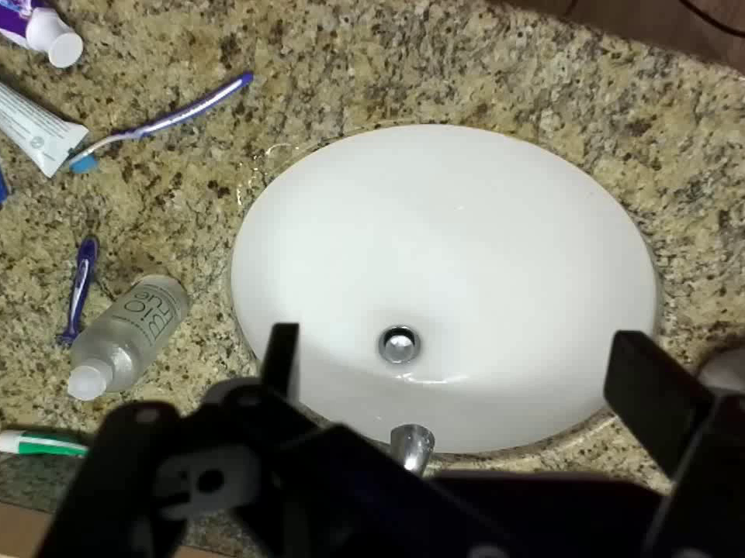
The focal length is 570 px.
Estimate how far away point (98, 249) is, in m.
0.56
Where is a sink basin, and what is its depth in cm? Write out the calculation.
Position in the image: (447, 232)
Edge pixels: (233, 245), (656, 330)
Size in the image = √((656 − 233)² + (330 − 245)²) = 431 px
Real size ≈ 40.4 cm
Distance = focal length × real size / size in the image = 570 × 40.4 / 431 = 53.4 cm
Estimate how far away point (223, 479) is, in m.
0.11
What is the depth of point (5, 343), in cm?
61.3
